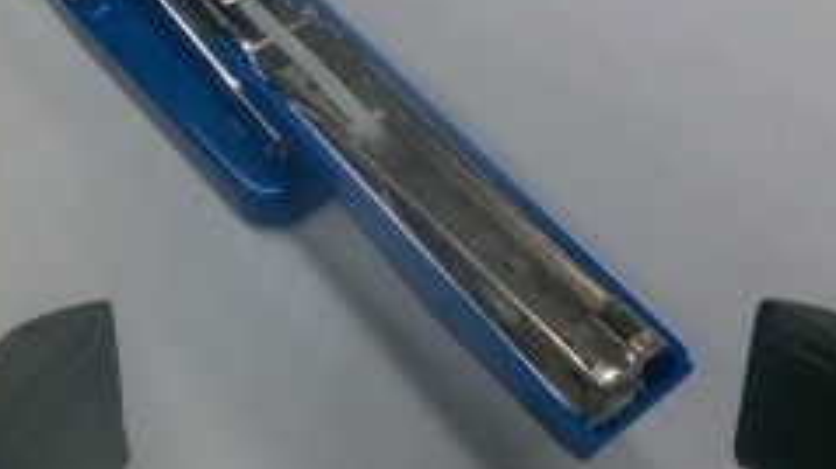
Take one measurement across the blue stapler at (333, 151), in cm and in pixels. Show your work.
Real size ≈ 4.4 cm
Edge pixels: (264, 221), (405, 80)
Size in pixels = √((405 − 264)² + (221 − 80)²) = 199 px
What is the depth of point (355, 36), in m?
0.160
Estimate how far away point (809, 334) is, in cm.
8.4
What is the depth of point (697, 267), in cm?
16.8
